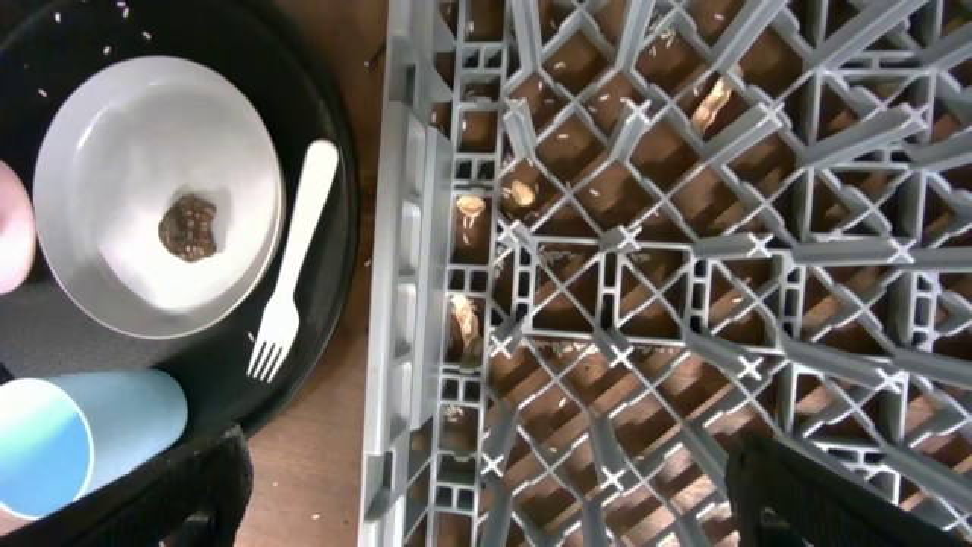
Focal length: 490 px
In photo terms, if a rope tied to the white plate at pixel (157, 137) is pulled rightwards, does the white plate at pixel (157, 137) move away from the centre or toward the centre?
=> toward the centre
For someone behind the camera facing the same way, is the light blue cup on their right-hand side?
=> no
